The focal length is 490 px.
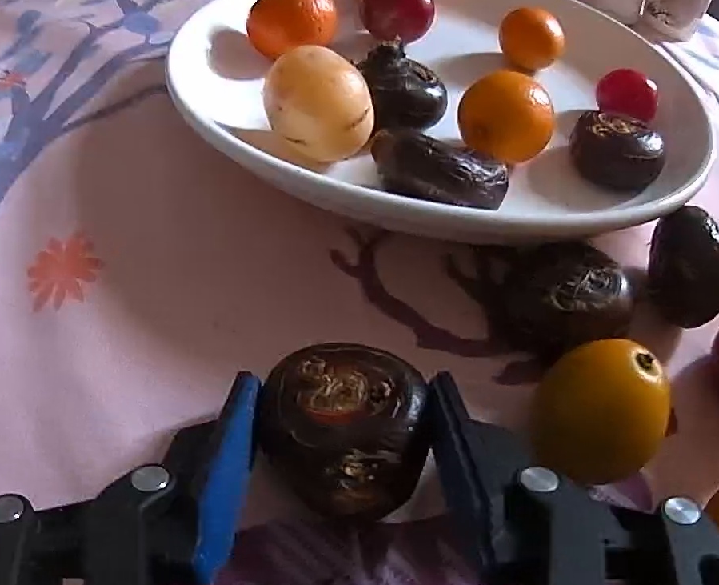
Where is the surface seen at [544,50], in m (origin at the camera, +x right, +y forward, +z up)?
(0.097, 0.220, 0.123)

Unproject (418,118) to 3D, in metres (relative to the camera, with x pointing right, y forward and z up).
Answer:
(0.023, 0.180, 0.066)

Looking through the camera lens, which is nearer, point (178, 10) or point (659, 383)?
point (659, 383)

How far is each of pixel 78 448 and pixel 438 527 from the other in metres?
0.100

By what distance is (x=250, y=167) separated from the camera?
0.138 meters

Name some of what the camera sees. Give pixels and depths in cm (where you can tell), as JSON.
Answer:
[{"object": "white oval plate", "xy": [206, 92]}, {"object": "yellow-orange fruit", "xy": [602, 408], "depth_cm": 10.0}, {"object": "dark brown fruit", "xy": [342, 428], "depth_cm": 10.4}]

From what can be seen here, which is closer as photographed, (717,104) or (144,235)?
(144,235)

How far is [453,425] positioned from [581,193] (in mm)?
121

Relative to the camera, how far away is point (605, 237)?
0.173 m

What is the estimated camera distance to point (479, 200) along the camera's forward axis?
137mm

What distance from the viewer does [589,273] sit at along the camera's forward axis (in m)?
0.133

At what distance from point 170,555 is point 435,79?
18.4cm

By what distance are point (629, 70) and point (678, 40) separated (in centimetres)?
21.7

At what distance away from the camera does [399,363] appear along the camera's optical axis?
0.384 feet

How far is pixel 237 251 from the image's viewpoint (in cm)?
16.2

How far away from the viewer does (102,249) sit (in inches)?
6.31

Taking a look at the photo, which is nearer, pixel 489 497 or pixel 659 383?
pixel 489 497

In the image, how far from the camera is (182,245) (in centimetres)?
16.3
